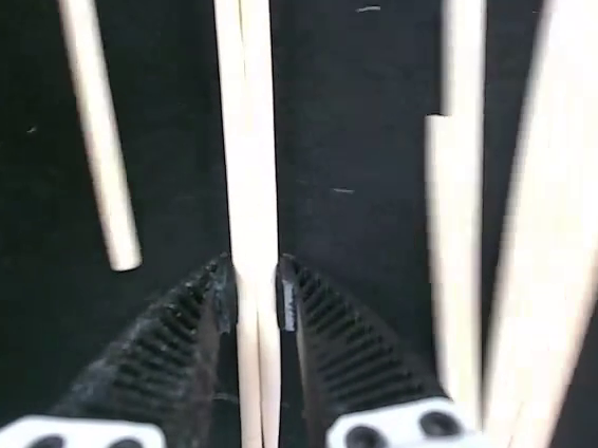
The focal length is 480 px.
How far off is pixel (119, 244) from whoever took this picture in m? Leave out the unit.

0.132

the camera and pixel (74, 440) more than 0.04 metres apart? Reply YES or NO.

YES.

How long would a straight line from pixel (74, 440) to pixel (535, 167) be in m? Leave out the unit.

0.136

